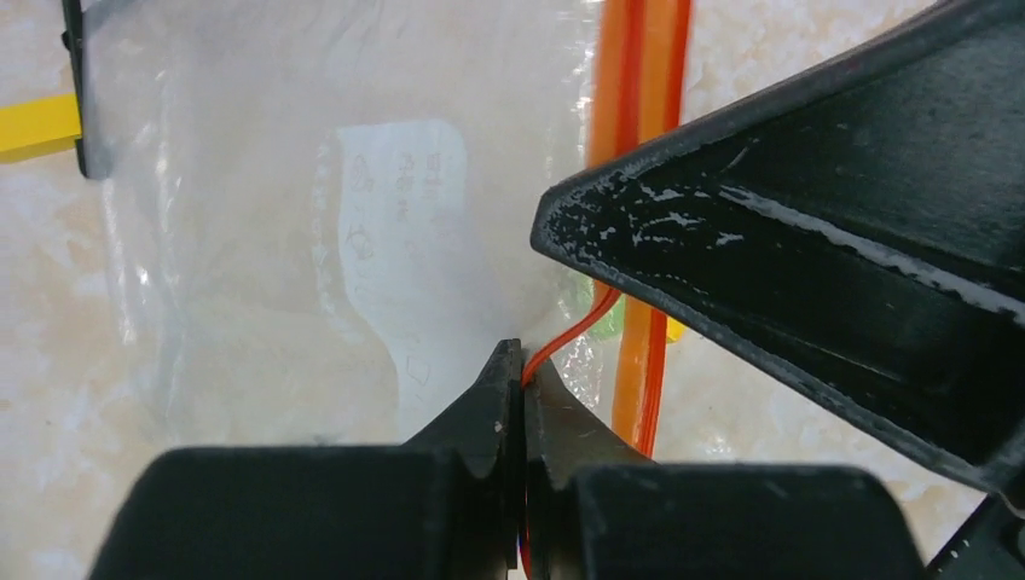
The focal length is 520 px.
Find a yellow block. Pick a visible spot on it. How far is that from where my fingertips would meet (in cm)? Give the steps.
Where the fingertips would meet: at (521, 358), depth ≈ 14.9 cm
Yellow block: at (40, 127), depth ≈ 27.3 cm
Forward = object depth − fingertip depth = 27.3 − 14.9 = 12.4 cm
Right of the fingertips ≈ -25.4 cm
Down from the fingertips ≈ -10.5 cm
Distance = √(forward² + right² + down²) = √(12.4² + (-25.4)² + (-10.5)²) = 30.2 cm
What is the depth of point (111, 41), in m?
0.298
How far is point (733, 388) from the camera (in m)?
0.304
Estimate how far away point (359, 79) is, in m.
0.311
